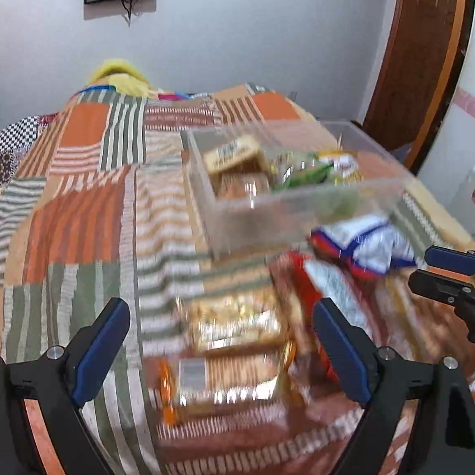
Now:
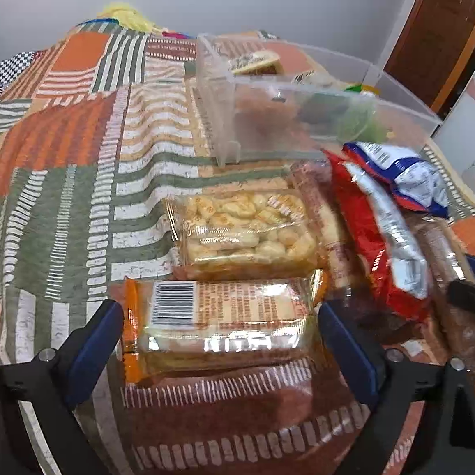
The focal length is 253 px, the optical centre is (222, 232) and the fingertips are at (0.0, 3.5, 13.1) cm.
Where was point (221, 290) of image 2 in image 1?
[222, 363]
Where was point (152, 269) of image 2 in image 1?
[172, 345]
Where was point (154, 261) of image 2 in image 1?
[172, 339]
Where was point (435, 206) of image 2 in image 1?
[398, 262]
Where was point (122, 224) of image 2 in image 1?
[146, 311]
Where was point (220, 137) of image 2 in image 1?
[214, 234]
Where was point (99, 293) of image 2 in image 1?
[135, 364]
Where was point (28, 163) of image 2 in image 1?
[61, 258]
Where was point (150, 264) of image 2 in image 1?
[170, 342]
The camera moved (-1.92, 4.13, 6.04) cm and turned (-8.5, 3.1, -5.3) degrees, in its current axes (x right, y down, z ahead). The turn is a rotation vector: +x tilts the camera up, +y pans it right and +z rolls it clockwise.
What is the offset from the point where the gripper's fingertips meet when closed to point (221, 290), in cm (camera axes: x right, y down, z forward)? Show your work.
Match in image 1: (222, 363)
Lens distortion: too large to triangulate
Estimated depth ≈ 11.2 cm
Right of the camera = (x − centre x) × depth / focal length = (221 − 222) × 11.2 / 253 = 0.0 cm
Down from the camera = (y − centre y) × depth / focal length = (290 − 232) × 11.2 / 253 = 2.6 cm
From the fingertips = (right, down, depth) − fingertips = (0.0, 2.6, 11.2) − (0.0, 3.5, 13.1) = (0.0, -0.9, -1.9) cm
Is that point where the fingertips would close? maybe
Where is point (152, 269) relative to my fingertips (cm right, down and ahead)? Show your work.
Match in image 1: (172, 345)
Lens distortion: too large to triangulate
Estimated depth ≈ 15.3 cm
Right of the camera ≈ -4.4 cm
Down from the camera ≈ 2.3 cm
From the fingertips = (right, down, depth) − fingertips = (-4.4, 2.3, 15.3) − (0.0, 3.5, 13.1) = (-4.4, -1.2, 2.2) cm
Is that point where the fingertips would close? no
